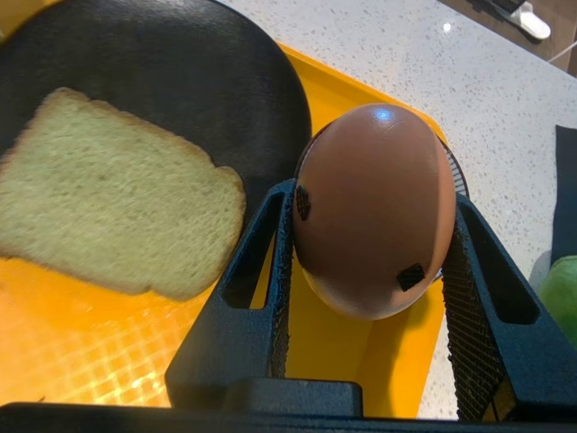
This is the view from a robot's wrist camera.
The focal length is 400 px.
gripper opening for the egg located at (374, 209)	3.9cm
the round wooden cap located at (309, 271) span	round wooden cap not visible
